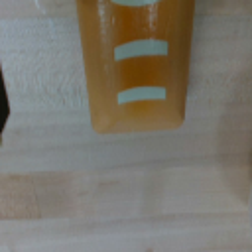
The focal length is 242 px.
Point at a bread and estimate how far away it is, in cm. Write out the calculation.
Pixel: (136, 63)
Opposite edges: (85, 67), (188, 67)
Size in pixels = 188 − 85 = 103 px
Real size ≈ 4.2 cm
Distance from the camera = focal length × real size ÷ size in pixels = 242 × 4.2 ÷ 103 = 9.9 cm
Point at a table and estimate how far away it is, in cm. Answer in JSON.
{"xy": [129, 188], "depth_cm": 15.9}
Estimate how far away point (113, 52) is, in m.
0.091
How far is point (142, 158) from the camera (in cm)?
14.8
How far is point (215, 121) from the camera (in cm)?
13.7
